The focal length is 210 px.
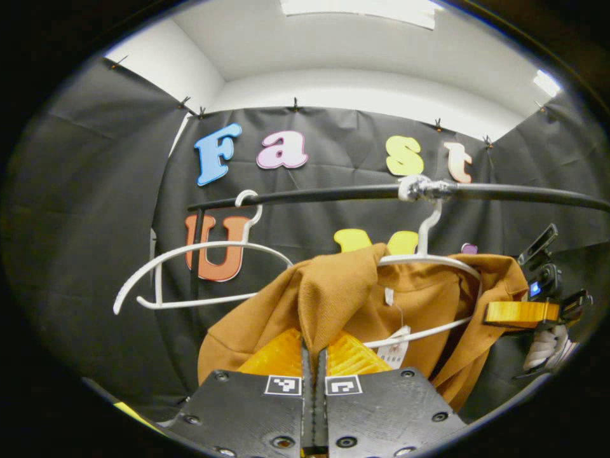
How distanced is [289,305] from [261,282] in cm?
58.4

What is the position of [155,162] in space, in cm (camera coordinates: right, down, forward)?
(-64.9, -32.3, 66.6)

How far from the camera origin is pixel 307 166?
75.0cm

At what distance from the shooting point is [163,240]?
0.744m

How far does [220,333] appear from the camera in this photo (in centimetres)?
13.9

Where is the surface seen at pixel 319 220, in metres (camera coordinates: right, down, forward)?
(0.050, -0.033, 0.703)

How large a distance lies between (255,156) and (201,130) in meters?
0.388

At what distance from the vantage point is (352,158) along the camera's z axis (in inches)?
29.25

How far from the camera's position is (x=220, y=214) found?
0.751 meters

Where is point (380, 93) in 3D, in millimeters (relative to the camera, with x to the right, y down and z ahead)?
(488, -1061, 1044)

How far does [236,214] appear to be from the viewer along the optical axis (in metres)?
0.742

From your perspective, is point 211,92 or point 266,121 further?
point 211,92

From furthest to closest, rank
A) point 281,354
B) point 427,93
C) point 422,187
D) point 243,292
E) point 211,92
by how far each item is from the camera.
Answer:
point 211,92 → point 427,93 → point 243,292 → point 422,187 → point 281,354

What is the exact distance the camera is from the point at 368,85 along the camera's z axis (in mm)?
1082

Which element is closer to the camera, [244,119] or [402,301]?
[402,301]

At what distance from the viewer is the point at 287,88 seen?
3.881 feet

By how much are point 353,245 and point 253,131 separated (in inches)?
27.08

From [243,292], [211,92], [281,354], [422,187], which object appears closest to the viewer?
[281,354]

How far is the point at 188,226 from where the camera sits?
2.468 feet

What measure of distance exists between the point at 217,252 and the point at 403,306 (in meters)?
0.711

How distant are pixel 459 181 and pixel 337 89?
1.073 meters

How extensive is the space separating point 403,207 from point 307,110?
655 mm

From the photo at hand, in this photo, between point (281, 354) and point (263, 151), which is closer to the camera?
point (281, 354)
